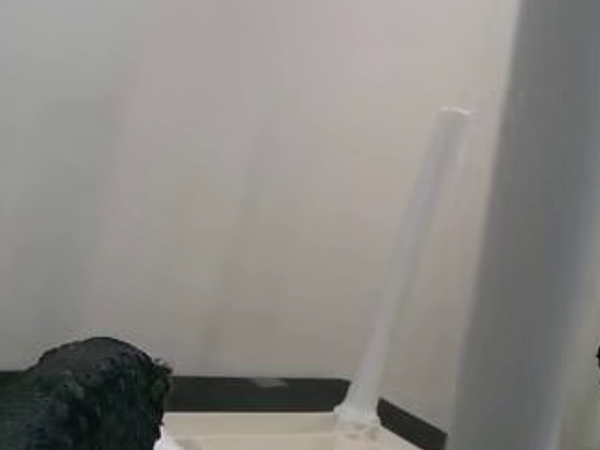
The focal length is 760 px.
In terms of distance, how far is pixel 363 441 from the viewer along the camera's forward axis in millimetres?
820

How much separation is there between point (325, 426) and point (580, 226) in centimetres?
67.0

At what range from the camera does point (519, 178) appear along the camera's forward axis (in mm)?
212

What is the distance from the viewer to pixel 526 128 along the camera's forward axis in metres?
0.21

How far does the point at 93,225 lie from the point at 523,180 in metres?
0.71

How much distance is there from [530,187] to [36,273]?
71.0 centimetres

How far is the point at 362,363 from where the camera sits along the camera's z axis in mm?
883

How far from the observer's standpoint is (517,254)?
0.705 ft

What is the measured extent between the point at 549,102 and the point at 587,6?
0.03m

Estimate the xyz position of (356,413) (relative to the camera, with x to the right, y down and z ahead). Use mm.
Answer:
(66, 225, 877)

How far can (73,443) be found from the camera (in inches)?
2.88

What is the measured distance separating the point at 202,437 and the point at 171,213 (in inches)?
12.56

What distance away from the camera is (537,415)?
222 mm

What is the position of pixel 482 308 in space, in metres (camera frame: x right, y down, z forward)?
(0.055, 0.026, 0.225)

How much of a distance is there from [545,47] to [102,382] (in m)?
0.16

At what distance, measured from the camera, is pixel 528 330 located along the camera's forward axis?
0.22 metres

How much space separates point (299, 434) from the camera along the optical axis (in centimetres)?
78.4

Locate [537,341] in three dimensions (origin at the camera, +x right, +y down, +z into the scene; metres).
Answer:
(0.070, 0.035, 0.217)
